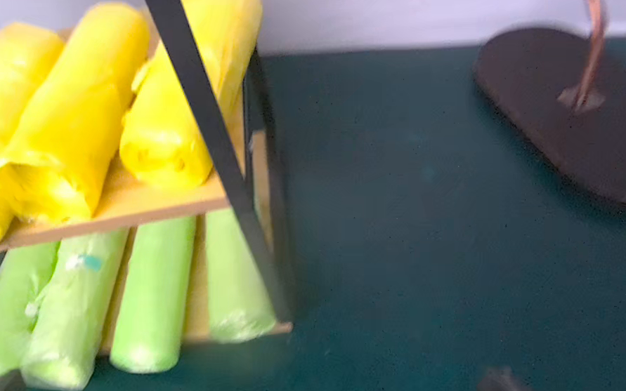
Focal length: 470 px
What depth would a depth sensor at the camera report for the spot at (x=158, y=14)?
167 mm
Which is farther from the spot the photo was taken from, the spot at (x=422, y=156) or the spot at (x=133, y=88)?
the spot at (x=422, y=156)
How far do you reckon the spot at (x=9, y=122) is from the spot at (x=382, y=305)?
297 mm
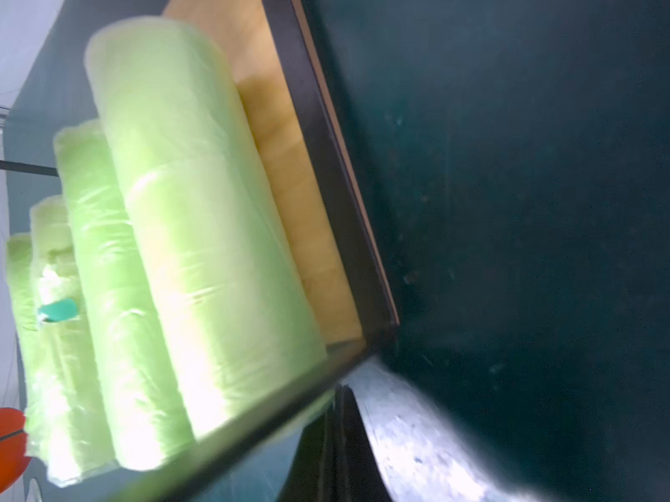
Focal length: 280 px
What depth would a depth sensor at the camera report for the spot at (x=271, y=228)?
100 mm
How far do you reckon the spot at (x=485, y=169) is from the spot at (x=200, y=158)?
93 mm
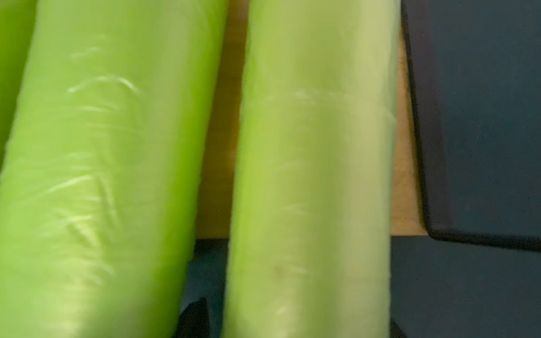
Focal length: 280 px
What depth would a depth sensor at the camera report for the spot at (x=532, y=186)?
135 mm
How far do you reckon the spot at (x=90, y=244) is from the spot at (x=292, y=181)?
48 mm
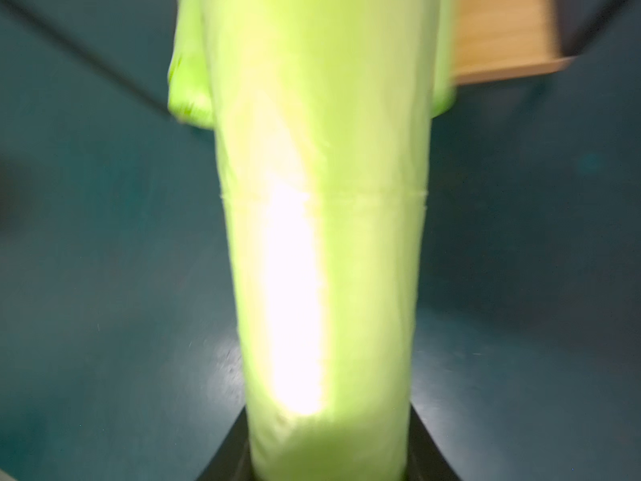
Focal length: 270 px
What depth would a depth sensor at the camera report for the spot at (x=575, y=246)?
167 mm
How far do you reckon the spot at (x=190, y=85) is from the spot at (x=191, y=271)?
131 mm
